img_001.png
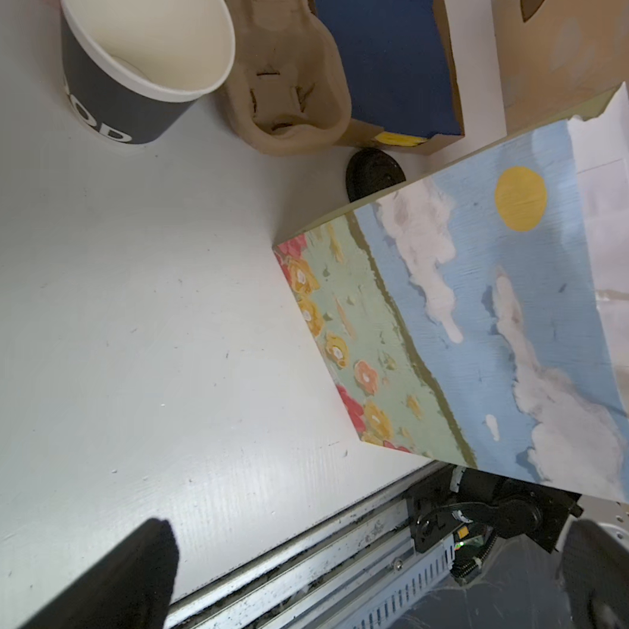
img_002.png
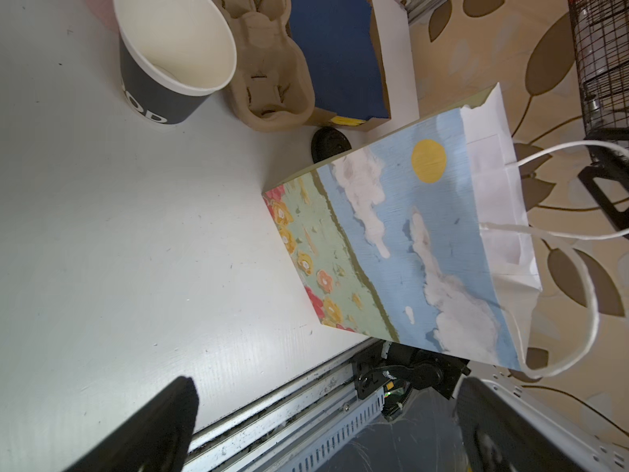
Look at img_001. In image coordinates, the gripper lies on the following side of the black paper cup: right.
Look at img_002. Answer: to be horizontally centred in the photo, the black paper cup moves right.
